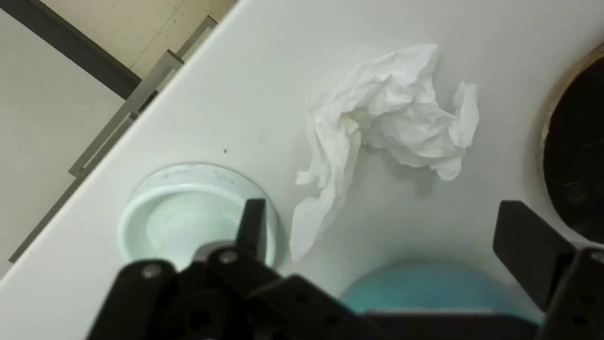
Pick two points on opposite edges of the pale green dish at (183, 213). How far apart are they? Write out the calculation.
Real span ≈ 9.3 cm
Opposite edges: (120, 219), (275, 212)
Span in pixels = √((275 - 120)² + (219 - 212)²) = 155 px
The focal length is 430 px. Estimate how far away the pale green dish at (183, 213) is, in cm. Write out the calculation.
Distance from the camera = focal length × real span / span in pixels = 430 × 9.3 / 155 = 25.8 cm
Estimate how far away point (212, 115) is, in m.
0.241
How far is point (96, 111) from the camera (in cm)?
91.6
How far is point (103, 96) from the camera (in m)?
0.966
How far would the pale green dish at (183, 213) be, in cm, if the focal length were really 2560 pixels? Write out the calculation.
Distance from the camera = focal length × real span / span in pixels = 2560 × 9.3 / 155 = 153.6 cm
